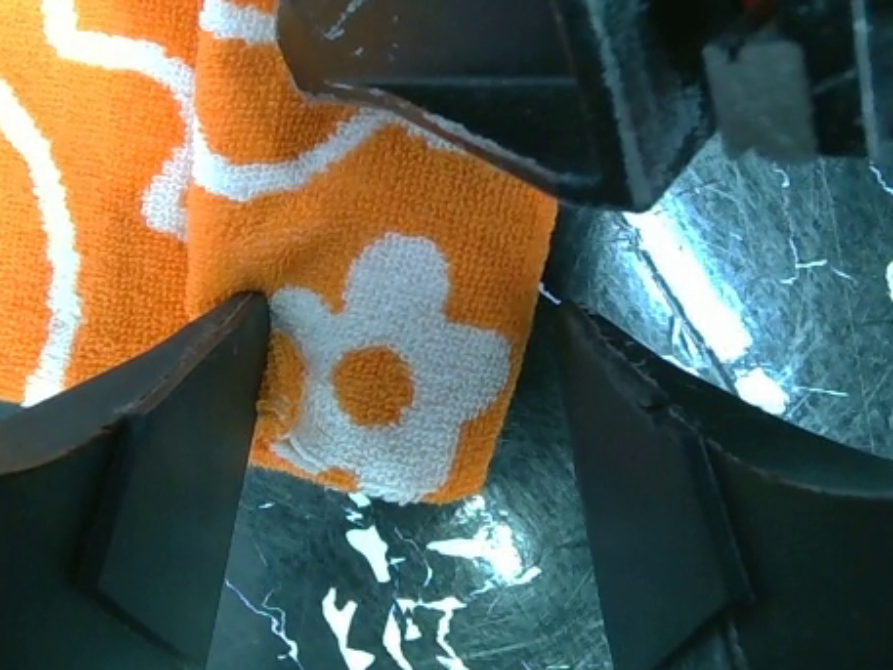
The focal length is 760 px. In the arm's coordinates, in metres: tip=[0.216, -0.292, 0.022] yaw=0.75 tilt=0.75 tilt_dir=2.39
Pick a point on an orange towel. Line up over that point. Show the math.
Orange towel: at (57, 145)
Spot straight below the gripper: (409, 324)
Offset right in the image ≈ -0.068 m
Offset up in the image ≈ 0.034 m
Image right, in the arm's axes = (cos(yaw), sin(yaw)) = (cos(0.75), sin(0.75)) = (0.732, 0.682)
Image up, in the arm's axes = (-sin(yaw), cos(yaw)) = (-0.682, 0.732)
Move = offset right · image right + offset up · image up = -0.068 · (0.732, 0.682) + 0.034 · (-0.682, 0.732) = (-0.073, -0.021) m
Target = tip + move = (0.216, -0.292) + (-0.073, -0.021) = (0.143, -0.313) m
Length of the move = √((-0.073)² + (-0.021)²) = 0.076 m
Lined up before the move (within 0.02 m)? 0.076 ≥ 0.02, so no
